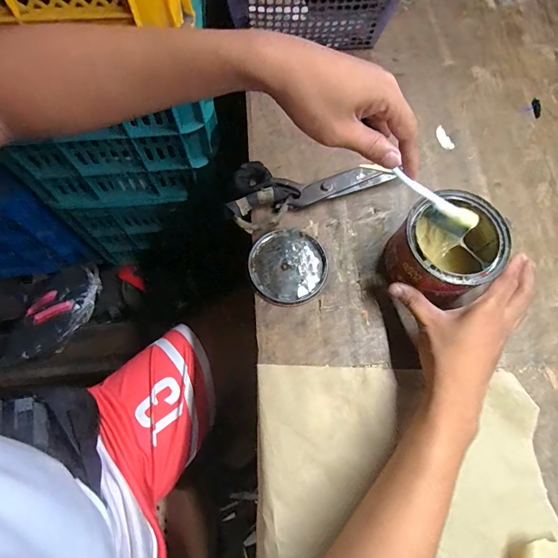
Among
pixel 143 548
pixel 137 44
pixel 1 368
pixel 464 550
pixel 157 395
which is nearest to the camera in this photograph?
pixel 137 44

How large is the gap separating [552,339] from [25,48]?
22.60 inches

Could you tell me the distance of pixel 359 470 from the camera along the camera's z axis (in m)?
0.37

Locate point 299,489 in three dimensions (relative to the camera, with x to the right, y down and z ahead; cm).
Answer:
(2.0, 20.6, 37.0)

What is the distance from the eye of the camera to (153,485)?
0.52 metres

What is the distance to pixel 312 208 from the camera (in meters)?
0.48

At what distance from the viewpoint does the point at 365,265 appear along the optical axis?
457 mm

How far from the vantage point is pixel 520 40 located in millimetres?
565

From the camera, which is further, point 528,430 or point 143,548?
point 143,548

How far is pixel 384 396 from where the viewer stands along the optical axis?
40.2cm

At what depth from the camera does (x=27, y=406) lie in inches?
17.20

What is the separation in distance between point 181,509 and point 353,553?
0.42m

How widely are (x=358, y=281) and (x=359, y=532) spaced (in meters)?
0.25

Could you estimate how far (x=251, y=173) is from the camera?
47.6cm

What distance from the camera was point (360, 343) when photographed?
42.6cm

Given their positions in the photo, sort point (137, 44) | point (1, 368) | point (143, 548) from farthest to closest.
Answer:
point (1, 368) > point (143, 548) > point (137, 44)

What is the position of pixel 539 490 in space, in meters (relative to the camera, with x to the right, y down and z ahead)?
(0.258, 0.210, 0.374)

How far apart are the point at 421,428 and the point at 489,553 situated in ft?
0.49

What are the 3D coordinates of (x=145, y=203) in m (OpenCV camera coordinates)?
(-0.251, -0.141, 0.707)

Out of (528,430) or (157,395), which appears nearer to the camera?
(528,430)

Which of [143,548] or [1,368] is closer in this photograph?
[143,548]

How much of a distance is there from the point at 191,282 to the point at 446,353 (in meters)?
0.65

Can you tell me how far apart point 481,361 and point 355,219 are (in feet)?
0.72
